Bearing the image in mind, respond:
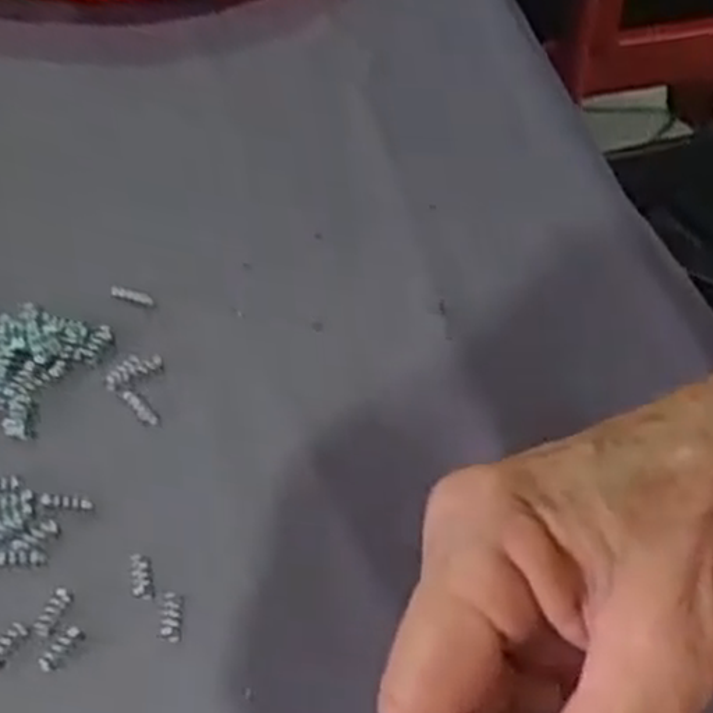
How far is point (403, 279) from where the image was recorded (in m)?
0.40

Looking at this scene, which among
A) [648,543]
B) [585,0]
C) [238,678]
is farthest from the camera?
[585,0]

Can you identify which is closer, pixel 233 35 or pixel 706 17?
pixel 233 35

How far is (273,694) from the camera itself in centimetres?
29.1

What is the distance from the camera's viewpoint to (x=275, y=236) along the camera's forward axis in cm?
42.6

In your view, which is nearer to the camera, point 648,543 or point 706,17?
point 648,543

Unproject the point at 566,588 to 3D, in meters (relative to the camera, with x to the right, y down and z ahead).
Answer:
(0.040, 0.044, 0.204)

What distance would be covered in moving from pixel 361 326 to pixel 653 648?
207mm

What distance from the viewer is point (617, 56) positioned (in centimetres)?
82.1

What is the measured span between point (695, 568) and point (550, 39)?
67.4 cm

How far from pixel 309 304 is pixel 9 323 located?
9.6 cm

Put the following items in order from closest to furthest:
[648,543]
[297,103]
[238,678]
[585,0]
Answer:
[648,543] → [238,678] → [297,103] → [585,0]

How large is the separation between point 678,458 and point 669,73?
0.69m

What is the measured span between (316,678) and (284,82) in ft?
0.86

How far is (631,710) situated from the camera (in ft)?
0.63

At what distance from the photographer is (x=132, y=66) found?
1.596 feet

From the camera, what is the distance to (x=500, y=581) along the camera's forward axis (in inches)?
8.04

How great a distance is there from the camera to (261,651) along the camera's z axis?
0.30 meters

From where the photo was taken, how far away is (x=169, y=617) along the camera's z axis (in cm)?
30.8

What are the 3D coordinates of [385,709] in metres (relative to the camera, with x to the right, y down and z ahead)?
(0.005, 0.069, 0.212)

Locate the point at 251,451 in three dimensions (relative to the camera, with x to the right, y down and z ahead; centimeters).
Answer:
(-3.2, 3.0, 35.0)

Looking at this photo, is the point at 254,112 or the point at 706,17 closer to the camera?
the point at 254,112

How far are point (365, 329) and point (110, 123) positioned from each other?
16.0 centimetres
